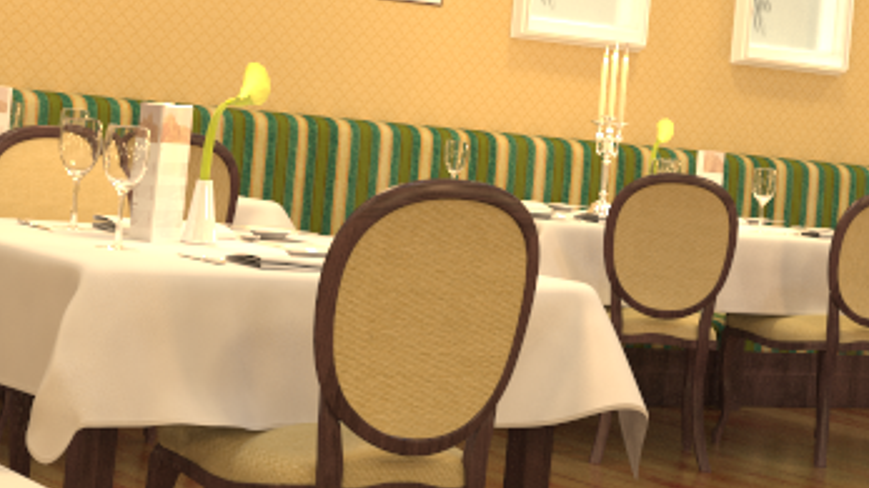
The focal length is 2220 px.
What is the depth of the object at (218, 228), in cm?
468.5
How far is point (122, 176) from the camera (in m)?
4.076
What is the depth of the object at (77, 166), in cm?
458.8
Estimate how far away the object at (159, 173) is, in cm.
447.0
